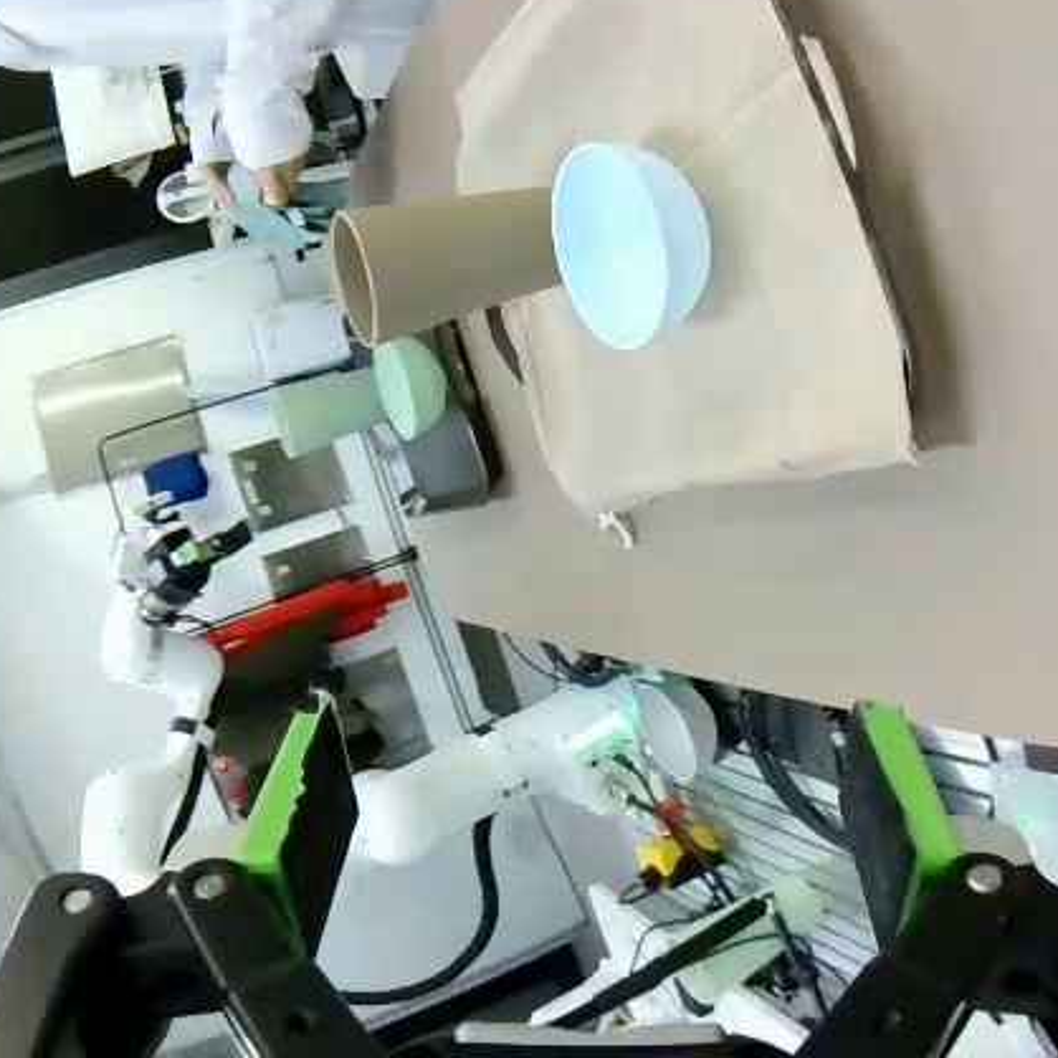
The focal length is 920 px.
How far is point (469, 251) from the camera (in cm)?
54.4
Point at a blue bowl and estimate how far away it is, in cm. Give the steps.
Pixel: (636, 246)
Endpoints: (631, 148), (631, 348)
Size in pixels = 348 − 148 = 200 px
True size ≈ 10.7 cm
Depth = focal length × true size / size in pixels = 920 × 10.7 / 200 = 49.2 cm
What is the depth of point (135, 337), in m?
4.240
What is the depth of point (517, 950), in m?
4.665
